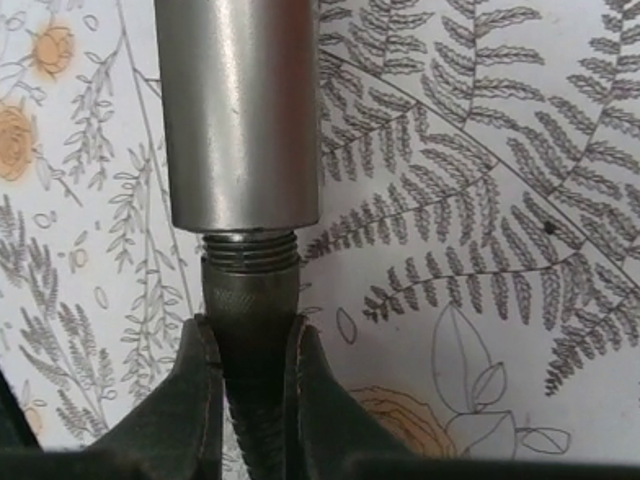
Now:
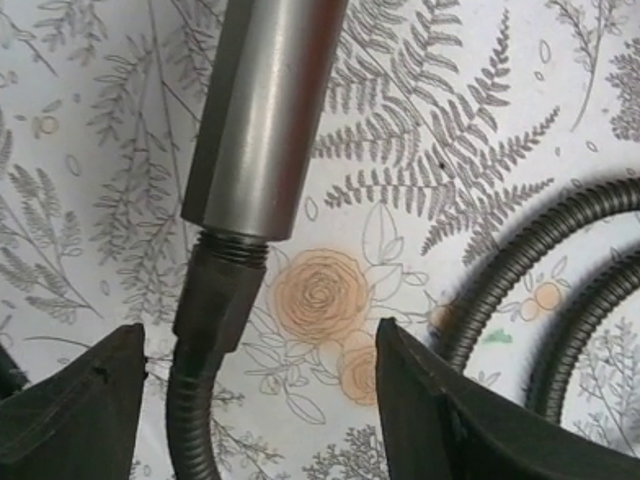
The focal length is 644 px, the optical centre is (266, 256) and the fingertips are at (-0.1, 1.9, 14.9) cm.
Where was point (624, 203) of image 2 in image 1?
out of view
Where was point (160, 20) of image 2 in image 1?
[153, 122]
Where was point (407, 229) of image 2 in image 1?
[508, 348]
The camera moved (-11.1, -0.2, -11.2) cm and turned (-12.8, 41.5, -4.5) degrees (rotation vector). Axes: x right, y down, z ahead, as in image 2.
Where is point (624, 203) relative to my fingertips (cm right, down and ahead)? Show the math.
Same point in image 1: out of view, so can't triangulate
Depth ≈ 25.0 cm
Right of the camera = (x − centre x) × depth ÷ focal length = (624 − 266) × 25.0 ÷ 644 = 13.9 cm
Down from the camera = (y − centre y) × depth ÷ focal length = (203 − 256) × 25.0 ÷ 644 = -2.1 cm
From the fingertips = (right, down, depth) − fingertips = (13.9, -2.1, 25.0) − (-0.1, 1.9, 14.9) = (14.0, -4.0, 10.1) cm
If I closed now, would that point be between the fingertips? no
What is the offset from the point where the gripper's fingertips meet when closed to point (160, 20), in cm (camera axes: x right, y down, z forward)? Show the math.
Same point in image 1: (153, 122)
Lens distortion: small
Corrected for the turn = (153, 122) rotated by (12.8, -41.5, 4.5) degrees = (-574, -228)
Shift in x = -574 − 160 = -734 px
Pixels from centre = -574 − 266 = -840 px
Depth = (focal length × move right − pixels from centre × move ahead) ÷ shift = (644 × (-11.1) − (-840) × (-11.2)) ÷ (-734) = (-7148.4 − 9408) ÷ (-734) = -16556.4 ÷ (-734) = 22.6 cm
Right of the camera = (x − centre x) × depth ÷ focal length = (160 − 266) × 22.6 ÷ 644 = -3.7 cm
Down from the camera = (y − centre y) × depth ÷ focal length = (20 − 256) × 22.6 ÷ 644 = -8.3 cm
From the fingertips = (right, down, depth) − fingertips = (-3.7, -8.3, 22.6) − (-0.1, 1.9, 14.9) = (-3.6, -10.2, 7.7) cm
If I closed now, would that point be between the fingertips? no
